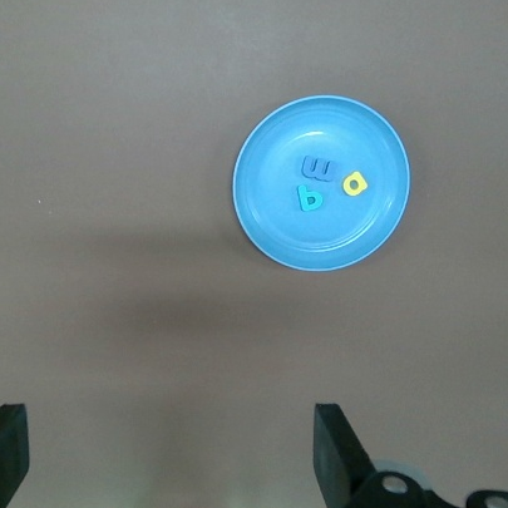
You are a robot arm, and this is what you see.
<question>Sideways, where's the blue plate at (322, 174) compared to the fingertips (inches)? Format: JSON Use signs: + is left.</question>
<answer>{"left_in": -5.8}</answer>
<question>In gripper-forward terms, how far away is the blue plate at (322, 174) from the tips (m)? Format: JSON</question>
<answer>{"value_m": 0.403}</answer>
